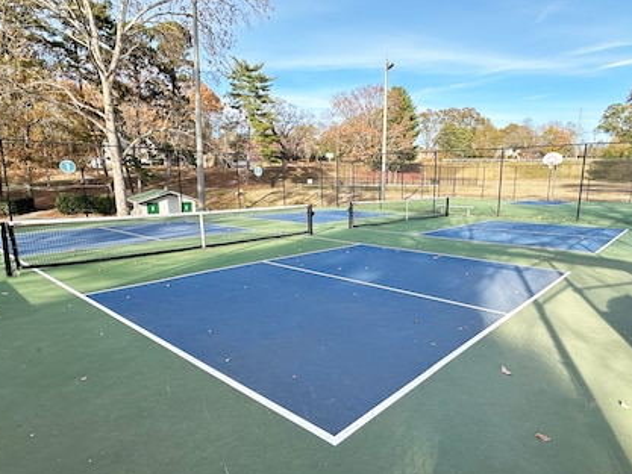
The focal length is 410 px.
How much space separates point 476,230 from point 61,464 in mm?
13169

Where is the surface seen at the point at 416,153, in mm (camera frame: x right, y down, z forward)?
(14176, -11571, 56588)

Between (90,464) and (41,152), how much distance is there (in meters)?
23.4

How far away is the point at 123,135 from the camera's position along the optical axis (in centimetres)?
2504

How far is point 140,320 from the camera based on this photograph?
5.67m

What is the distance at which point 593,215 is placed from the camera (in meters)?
18.3

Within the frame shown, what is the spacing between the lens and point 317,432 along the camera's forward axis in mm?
3020

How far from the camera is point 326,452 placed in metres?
2.80

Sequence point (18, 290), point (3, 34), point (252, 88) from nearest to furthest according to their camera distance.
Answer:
point (18, 290) → point (3, 34) → point (252, 88)

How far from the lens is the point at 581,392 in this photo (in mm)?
3430

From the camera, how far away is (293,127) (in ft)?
167

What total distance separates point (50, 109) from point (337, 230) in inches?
601

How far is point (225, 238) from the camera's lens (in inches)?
513

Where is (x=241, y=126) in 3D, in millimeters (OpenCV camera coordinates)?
(-7373, -11182, 42494)

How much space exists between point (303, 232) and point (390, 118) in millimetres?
44197

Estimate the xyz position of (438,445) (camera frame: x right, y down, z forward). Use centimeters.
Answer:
(89, 150, 281)

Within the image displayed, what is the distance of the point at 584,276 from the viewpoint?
7.39 m

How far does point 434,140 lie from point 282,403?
81.1m

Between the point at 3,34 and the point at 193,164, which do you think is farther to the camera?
the point at 193,164

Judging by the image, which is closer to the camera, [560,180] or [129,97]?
[129,97]

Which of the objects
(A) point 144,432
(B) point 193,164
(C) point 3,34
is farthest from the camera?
(B) point 193,164

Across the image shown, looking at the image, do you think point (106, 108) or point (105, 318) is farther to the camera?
point (106, 108)

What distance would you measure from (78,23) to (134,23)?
7.16 ft
